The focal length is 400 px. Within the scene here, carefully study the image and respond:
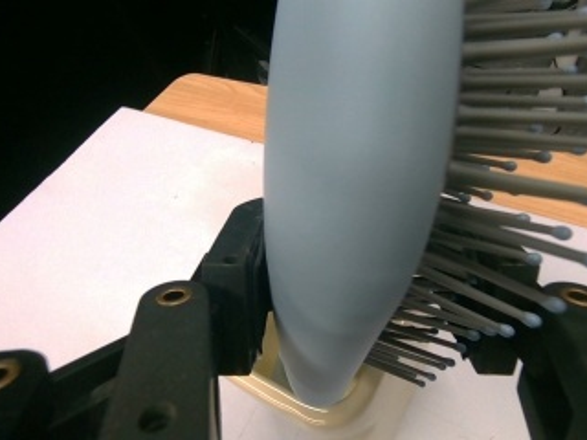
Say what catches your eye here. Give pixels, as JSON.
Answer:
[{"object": "hairbrush", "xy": [354, 184]}]

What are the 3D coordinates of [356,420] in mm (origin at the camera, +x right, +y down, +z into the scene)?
(21, 66, 129)

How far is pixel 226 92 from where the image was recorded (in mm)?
485

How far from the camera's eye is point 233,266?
77 mm

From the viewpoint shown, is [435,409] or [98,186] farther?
[98,186]

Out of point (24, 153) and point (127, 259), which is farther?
point (24, 153)

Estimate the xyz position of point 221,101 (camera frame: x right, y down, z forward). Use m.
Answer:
(-0.084, -0.139, 0.475)

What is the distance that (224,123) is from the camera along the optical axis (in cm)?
44.8

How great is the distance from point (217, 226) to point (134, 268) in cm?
7.3

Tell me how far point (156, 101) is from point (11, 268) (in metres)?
0.249

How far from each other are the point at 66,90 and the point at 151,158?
84.3 centimetres

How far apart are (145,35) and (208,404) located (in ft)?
4.603

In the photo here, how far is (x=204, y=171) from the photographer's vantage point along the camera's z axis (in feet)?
1.241

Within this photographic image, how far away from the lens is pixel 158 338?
0.205ft

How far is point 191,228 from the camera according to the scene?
1.117 ft

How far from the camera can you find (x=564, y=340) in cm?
5.8

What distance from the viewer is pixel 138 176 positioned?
1.305ft

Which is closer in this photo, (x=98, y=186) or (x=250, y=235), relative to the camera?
(x=250, y=235)
